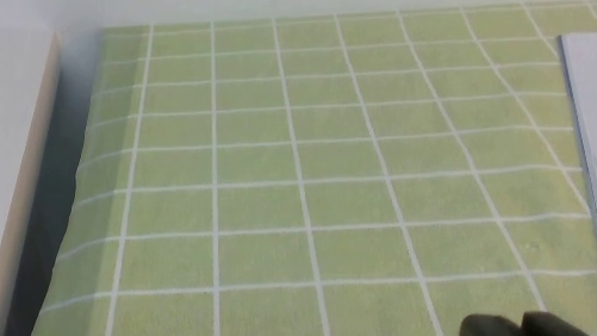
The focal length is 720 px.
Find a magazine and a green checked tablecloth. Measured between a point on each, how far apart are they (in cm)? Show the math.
Magazine: at (596, 129), depth ≈ 45.1 cm
Green checked tablecloth: at (268, 248), depth ≈ 37.8 cm
Offset in the image plane ≈ 21.8 cm
Depth offset = 45.1 - 37.8 = 7.3 cm
Total distance = sqrt(offset in the image plane^2 + depth offset^2) = sqrt(21.8^2 + 7.3^2) = 23.0 cm
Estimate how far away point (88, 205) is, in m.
0.42
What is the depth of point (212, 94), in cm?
51.0
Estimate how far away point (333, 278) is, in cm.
35.8
